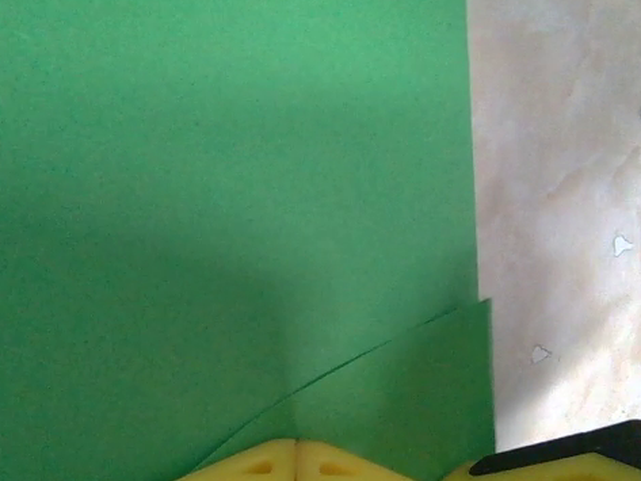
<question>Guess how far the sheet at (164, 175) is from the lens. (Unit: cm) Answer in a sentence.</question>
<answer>The range from the camera to the sheet at (164, 175) is 6.9 centimeters.</answer>
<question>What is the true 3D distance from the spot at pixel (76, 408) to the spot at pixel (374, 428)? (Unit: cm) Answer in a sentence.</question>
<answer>Measured in 3D, the distance from the spot at pixel (76, 408) to the spot at pixel (374, 428) is 5.9 centimeters.</answer>
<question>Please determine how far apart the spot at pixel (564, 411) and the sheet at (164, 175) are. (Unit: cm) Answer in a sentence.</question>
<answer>The straight-line distance between the spot at pixel (564, 411) and the sheet at (164, 175) is 15.4 centimeters.</answer>
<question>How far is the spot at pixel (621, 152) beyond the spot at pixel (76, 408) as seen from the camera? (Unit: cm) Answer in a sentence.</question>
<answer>Measured from the camera, the spot at pixel (621, 152) sits behind the spot at pixel (76, 408) by 9.7 centimeters.</answer>
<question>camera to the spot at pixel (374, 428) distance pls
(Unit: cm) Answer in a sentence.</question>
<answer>The camera is separated from the spot at pixel (374, 428) by 10.4 centimeters.</answer>
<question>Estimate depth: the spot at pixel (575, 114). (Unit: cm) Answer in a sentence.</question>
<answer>The picture puts the spot at pixel (575, 114) at a depth of 14.0 centimeters.</answer>
